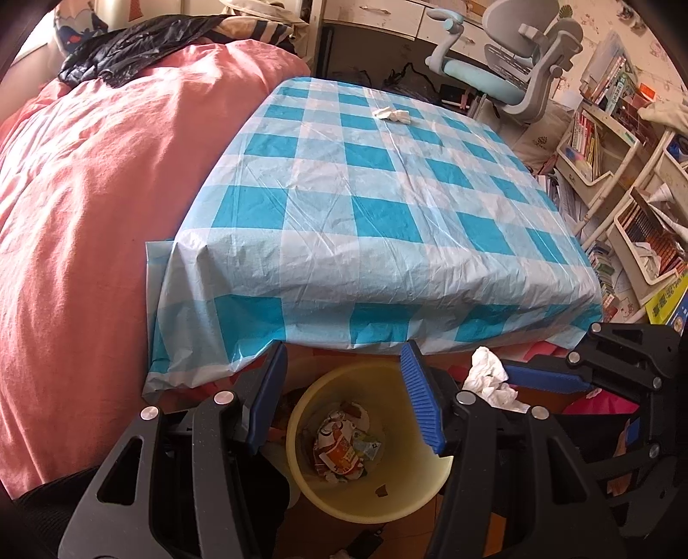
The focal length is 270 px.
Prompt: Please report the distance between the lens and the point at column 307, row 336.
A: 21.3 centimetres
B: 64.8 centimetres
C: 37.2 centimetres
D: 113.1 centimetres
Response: A

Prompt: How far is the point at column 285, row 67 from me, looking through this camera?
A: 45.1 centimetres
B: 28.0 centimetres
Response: A

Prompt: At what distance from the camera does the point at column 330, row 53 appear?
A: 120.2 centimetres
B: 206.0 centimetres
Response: A

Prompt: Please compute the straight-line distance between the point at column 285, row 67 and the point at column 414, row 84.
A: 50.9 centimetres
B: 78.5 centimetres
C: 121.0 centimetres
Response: C

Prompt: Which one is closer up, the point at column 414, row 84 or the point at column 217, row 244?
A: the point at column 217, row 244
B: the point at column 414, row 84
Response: A

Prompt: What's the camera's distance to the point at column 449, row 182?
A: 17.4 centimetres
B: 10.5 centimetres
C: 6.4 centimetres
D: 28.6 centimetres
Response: D

